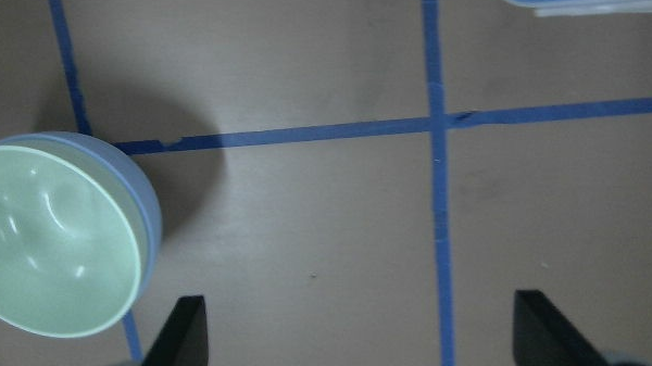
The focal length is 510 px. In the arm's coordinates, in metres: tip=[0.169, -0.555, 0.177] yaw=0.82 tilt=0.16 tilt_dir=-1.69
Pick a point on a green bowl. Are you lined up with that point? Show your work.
Green bowl: pixel (50, 236)
Spot straight below the gripper: (373, 153)
Offset right in the image ≈ -0.231 m
Offset up in the image ≈ -0.062 m
Image right, in the arm's axes = (cos(yaw), sin(yaw)) = (cos(0.82), sin(0.82)) = (0.682, 0.731)
Image up, in the arm's axes = (-sin(yaw), cos(yaw)) = (-0.731, 0.682)
Move = offset right × image right + offset up × image up = -0.231 × (0.682, 0.731) + (-0.062) × (-0.731, 0.682) = (-0.112, -0.211) m
New position = tip + move = (0.169, -0.555) + (-0.112, -0.211) = (0.057, -0.766) m
Distance to move = √((-0.112)² + (-0.211)²) = 0.239 m
Lined up (within 0.02 m)? 0.239 ≥ 0.02, so no
